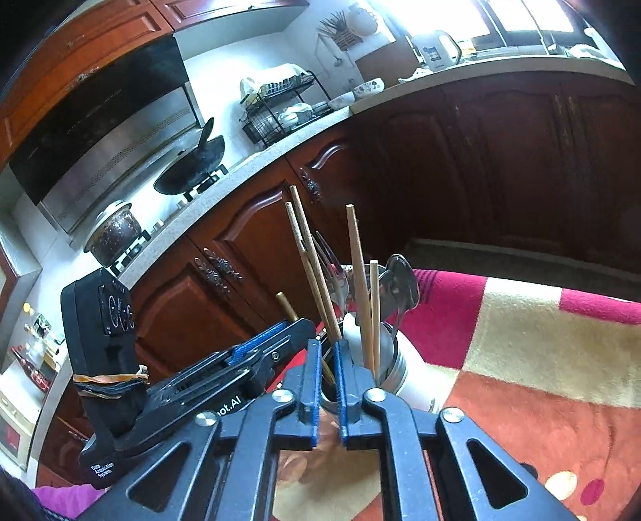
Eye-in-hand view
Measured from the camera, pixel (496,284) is 22.6 centimeters away.
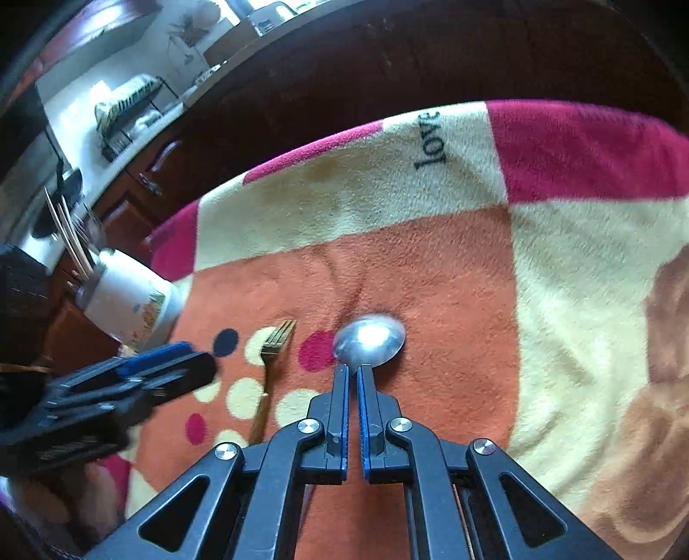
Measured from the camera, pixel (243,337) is 20.5 centimeters away.
